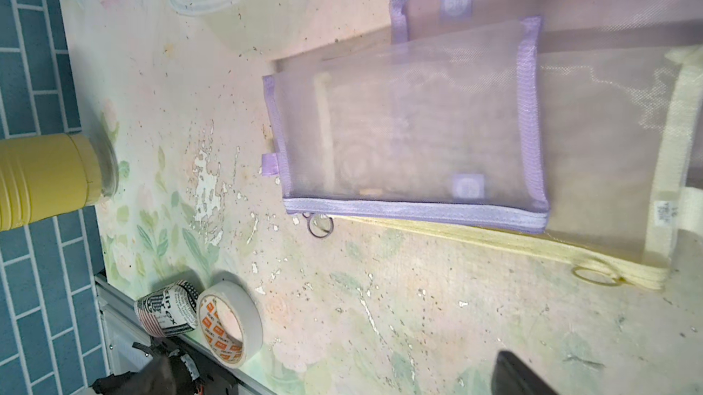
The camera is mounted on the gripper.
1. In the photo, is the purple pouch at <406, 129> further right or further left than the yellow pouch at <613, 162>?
left
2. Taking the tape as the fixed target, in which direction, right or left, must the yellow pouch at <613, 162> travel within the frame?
left
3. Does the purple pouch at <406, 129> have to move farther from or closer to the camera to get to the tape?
farther
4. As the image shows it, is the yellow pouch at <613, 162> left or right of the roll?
right
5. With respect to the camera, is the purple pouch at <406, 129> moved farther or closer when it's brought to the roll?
farther
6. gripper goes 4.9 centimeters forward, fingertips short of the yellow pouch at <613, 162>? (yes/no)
yes
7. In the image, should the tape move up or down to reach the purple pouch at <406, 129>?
up
